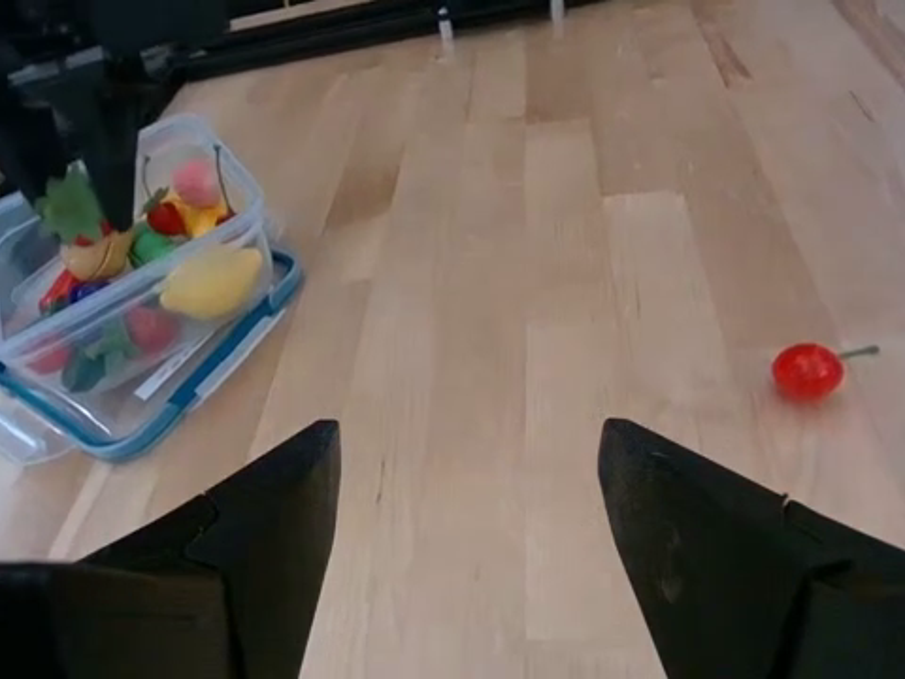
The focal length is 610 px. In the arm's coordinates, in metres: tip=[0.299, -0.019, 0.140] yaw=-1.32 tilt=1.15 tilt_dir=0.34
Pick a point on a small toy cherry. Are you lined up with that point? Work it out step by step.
Small toy cherry: pixel (807, 366)
Spot straight below the gripper: below the picture
Offset right in the picture ≈ 0.134 m
Offset up in the picture ≈ 0.106 m
Picture right, in the arm's axes = (cos(yaw), sin(yaw)) = (cos(-1.32), sin(-1.32)) = (0.248, -0.969)
Picture up, in the arm's axes = (-sin(yaw), cos(yaw)) = (0.969, 0.248)
Move = offset right × picture right + offset up × picture up = 0.134 × (0.248, -0.969) + 0.106 × (0.969, 0.248) = (0.136, -0.104) m
New position = tip + move = (0.299, -0.019) + (0.136, -0.104) = (0.435, -0.123) m
Length of the move = √(0.136² + (-0.104)²) = 0.171 m
Lined up (within 0.02 m)? 0.171 ≥ 0.02, so no
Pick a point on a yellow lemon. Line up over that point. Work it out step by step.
Yellow lemon: pixel (213, 280)
Spot straight below the gripper: below the picture
Offset right in the picture ≈ -0.139 m
Offset up in the picture ≈ 0.201 m
Picture right, in the arm's axes = (cos(yaw), sin(yaw)) = (cos(-1.32), sin(-1.32)) = (0.248, -0.969)
Picture up, in the arm's axes = (-sin(yaw), cos(yaw)) = (0.969, 0.248)
Move = offset right × picture right + offset up × picture up = -0.139 × (0.248, -0.969) + 0.201 × (0.969, 0.248) = (0.160, 0.185) m
New position = tip + move = (0.299, -0.019) + (0.160, 0.185) = (0.459, 0.166) m
Length of the move = √(0.160² + 0.185²) = 0.245 m
Lined up before the move (within 0.02 m)? 0.245 ≥ 0.02, so no
